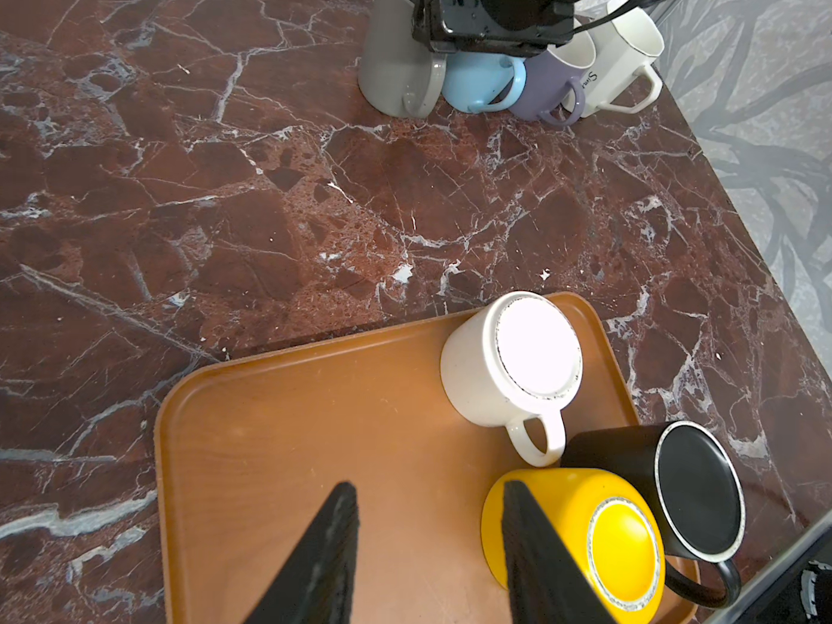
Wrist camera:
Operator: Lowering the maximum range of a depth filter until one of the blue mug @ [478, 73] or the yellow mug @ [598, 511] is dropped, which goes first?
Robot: The blue mug.
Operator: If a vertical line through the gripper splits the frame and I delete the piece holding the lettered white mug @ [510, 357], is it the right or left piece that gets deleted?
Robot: Right.
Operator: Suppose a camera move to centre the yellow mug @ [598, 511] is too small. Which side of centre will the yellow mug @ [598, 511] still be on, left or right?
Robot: Right.
